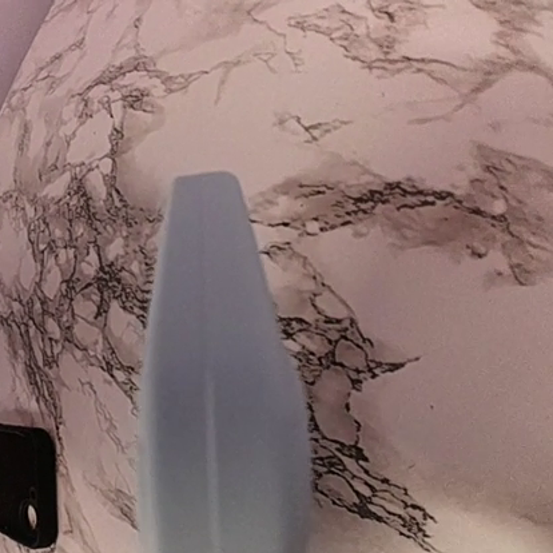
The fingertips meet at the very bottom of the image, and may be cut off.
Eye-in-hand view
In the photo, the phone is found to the left of the gripper.
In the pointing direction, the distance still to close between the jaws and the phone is 15 centimeters.
